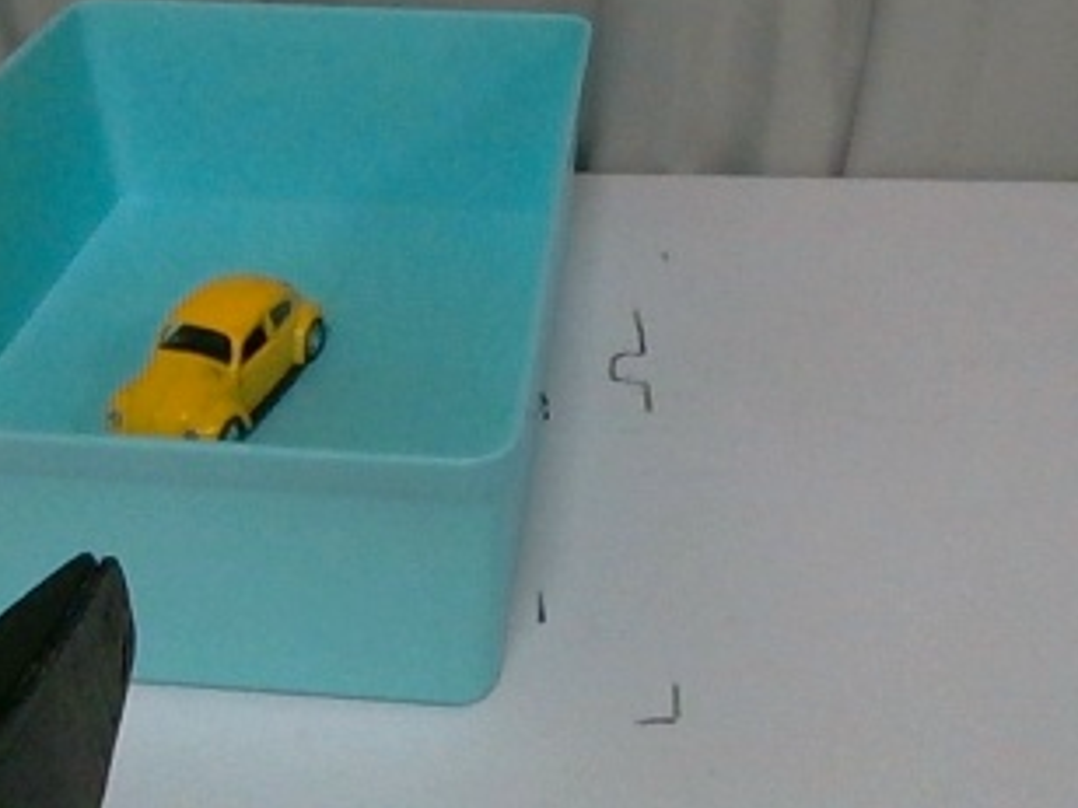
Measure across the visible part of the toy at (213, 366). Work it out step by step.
True size ≈ 4.7 cm
Opposite edges: (162, 331), (268, 404)
Size in pixels = √((268 − 162)² + (404 − 331)²) = 129 px
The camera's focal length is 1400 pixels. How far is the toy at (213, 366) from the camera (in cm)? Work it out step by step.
Distance from the camera = focal length × true size ÷ size in pixels = 1400 × 4.7 ÷ 129 = 51.0 cm
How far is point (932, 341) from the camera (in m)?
0.588
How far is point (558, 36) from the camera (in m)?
0.599
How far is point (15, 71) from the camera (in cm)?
55.7
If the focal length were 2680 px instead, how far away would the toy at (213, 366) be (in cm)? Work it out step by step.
Distance from the camera = focal length × true size ÷ size in pixels = 2680 × 4.7 ÷ 129 = 97.6 cm
